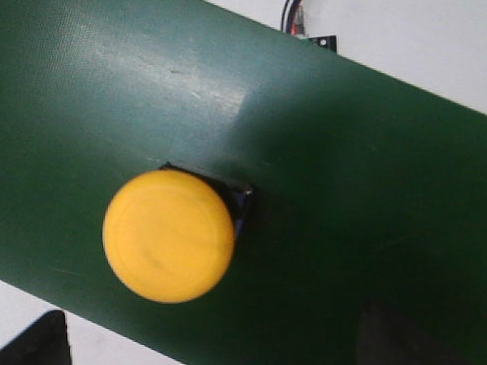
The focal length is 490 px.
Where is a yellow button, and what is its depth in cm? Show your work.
Location: (168, 232)
Opposite edges: (168, 169), (168, 302)
Span in pixels = 302 − 169 = 133 px
Actual span ≈ 3.9 cm
Depth = focal length × actual span ÷ span in pixels = 490 × 3.9 ÷ 133 = 14.4 cm
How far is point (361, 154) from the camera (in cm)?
19.8
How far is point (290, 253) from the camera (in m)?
0.208
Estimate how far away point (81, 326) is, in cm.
30.1
